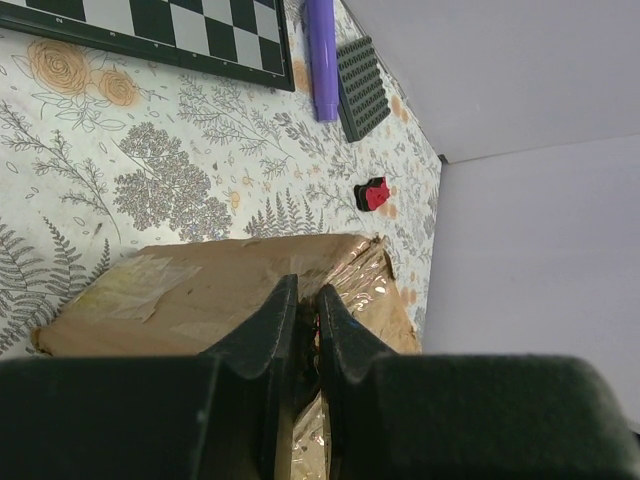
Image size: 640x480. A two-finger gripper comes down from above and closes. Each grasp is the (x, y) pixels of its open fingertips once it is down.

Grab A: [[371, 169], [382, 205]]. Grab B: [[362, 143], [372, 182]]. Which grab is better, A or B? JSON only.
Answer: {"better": "A", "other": "finger_hits_object"}

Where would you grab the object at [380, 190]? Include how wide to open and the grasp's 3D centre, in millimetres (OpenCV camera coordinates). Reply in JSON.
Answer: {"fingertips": [[361, 216], [375, 171]], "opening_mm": 89, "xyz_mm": [88, -79, 614]}

